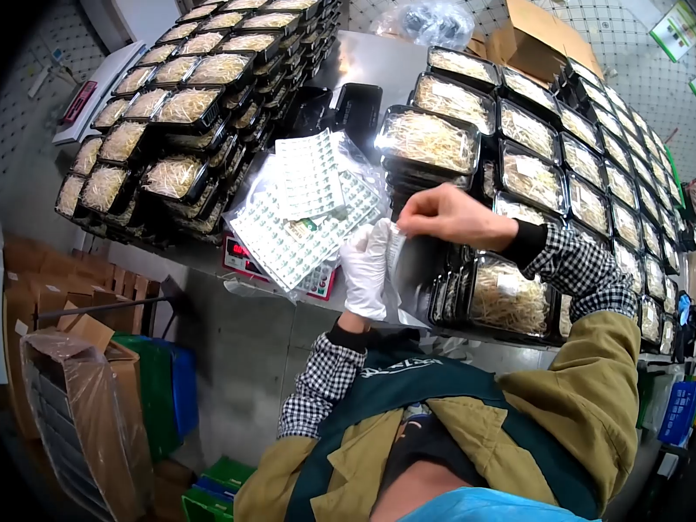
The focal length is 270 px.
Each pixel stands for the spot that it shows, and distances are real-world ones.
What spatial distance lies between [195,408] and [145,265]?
3.893 feet

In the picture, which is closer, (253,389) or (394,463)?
(394,463)

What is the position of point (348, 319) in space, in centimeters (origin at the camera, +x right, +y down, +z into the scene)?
(0.0, 7.7, 35.4)

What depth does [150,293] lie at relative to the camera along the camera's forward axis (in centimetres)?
140.6

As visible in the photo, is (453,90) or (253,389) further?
(253,389)

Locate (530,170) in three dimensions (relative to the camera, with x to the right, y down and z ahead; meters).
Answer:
(0.347, -0.179, 0.412)

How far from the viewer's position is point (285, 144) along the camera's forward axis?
599mm

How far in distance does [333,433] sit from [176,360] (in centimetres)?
131.0

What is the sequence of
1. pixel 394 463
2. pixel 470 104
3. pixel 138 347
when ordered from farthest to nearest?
pixel 138 347 → pixel 470 104 → pixel 394 463

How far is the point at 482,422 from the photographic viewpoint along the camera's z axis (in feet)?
0.590

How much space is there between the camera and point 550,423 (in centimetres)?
15.1

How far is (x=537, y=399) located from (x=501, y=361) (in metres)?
1.506

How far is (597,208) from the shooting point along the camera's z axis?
1.355 ft

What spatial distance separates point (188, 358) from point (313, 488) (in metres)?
1.419

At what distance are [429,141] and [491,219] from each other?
0.234 meters

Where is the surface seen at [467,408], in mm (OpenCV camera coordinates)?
(107, 138, 205)

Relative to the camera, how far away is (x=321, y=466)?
0.210m

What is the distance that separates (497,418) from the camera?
0.584 ft

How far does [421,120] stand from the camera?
432 millimetres

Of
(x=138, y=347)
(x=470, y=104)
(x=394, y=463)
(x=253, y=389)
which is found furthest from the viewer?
(x=253, y=389)

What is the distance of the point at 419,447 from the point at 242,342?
1.491 meters

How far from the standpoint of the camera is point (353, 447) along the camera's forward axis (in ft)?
0.678
